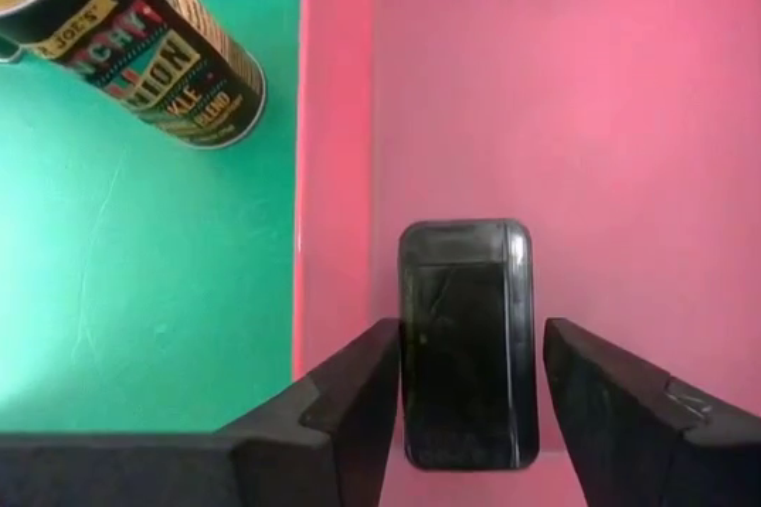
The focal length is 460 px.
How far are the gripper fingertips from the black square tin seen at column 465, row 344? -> 8 millimeters
